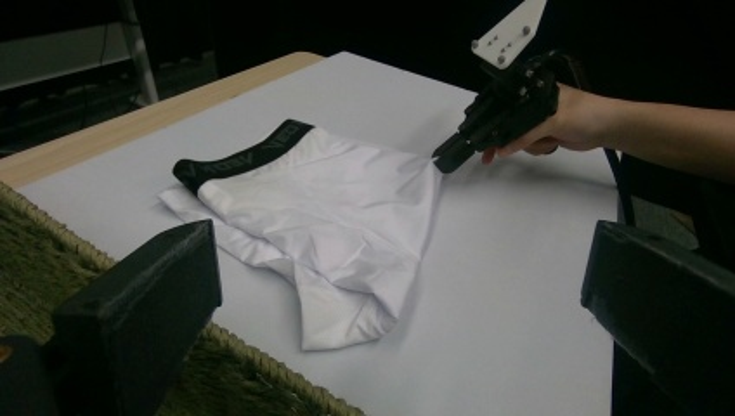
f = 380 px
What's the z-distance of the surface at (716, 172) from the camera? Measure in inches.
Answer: Around 15.6 inches.
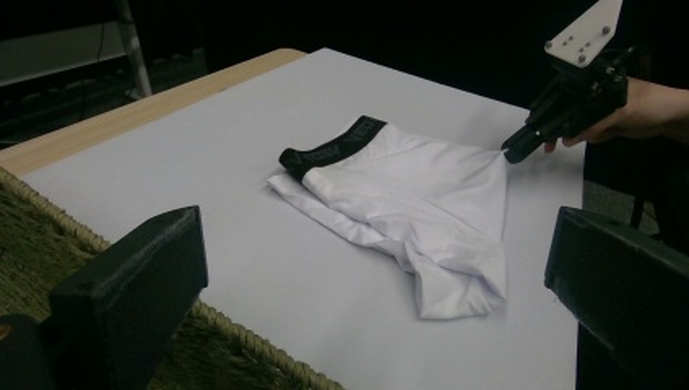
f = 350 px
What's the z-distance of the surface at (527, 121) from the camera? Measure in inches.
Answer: Around 16.6 inches.
